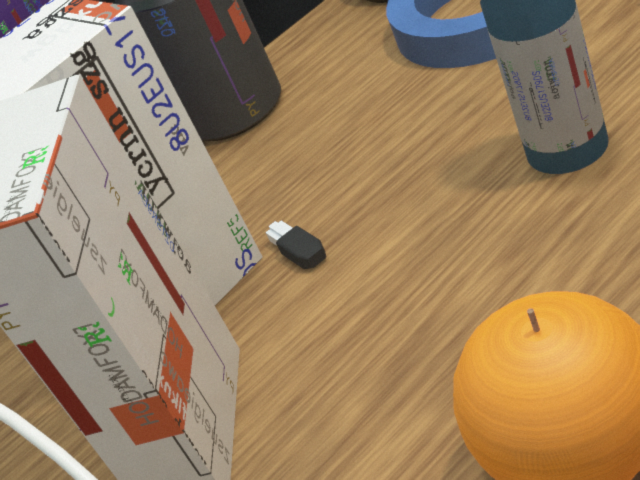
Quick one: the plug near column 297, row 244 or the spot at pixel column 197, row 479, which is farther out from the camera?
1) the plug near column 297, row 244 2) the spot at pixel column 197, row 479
1)
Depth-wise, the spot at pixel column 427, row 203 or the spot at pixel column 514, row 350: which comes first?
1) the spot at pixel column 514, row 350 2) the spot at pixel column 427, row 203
1)
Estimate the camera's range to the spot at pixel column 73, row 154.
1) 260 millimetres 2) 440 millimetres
2)
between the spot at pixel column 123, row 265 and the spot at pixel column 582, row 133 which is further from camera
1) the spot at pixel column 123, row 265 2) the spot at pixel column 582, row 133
2)
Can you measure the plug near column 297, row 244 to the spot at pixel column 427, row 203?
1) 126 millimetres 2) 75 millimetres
2)
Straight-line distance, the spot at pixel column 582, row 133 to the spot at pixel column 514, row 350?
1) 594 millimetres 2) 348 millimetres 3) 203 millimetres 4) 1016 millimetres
3)
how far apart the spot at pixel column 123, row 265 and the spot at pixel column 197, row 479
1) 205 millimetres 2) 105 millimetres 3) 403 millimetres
2)
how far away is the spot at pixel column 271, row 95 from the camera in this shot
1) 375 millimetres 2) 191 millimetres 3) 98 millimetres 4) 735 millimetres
4)
